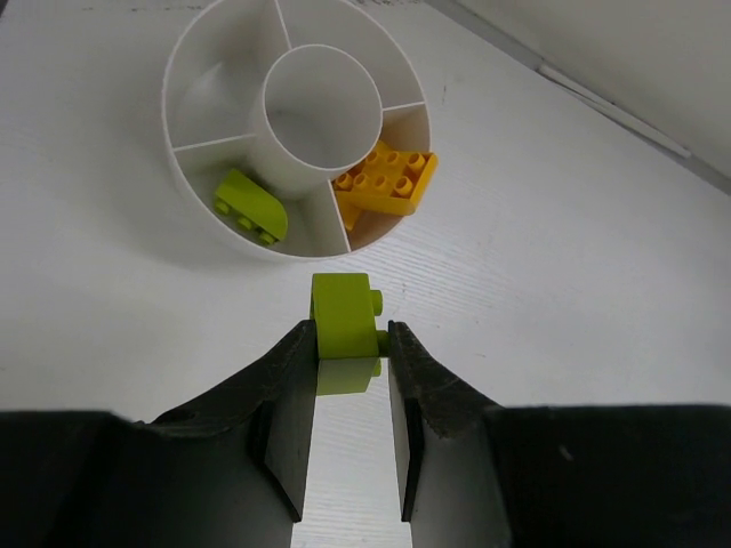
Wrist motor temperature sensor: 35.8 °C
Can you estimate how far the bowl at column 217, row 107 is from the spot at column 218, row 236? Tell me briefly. Close to 8.6 cm.
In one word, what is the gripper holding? Brick
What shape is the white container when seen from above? The white container is round.
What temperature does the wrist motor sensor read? 35.8 °C
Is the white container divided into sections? Yes, it has walls that divide it into sections.
